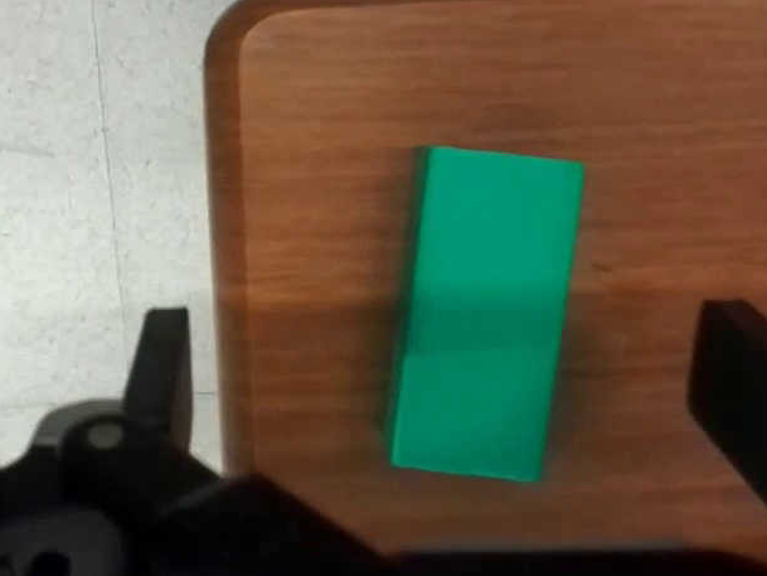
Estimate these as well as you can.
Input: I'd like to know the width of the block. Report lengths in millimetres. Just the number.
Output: 29
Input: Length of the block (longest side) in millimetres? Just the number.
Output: 60
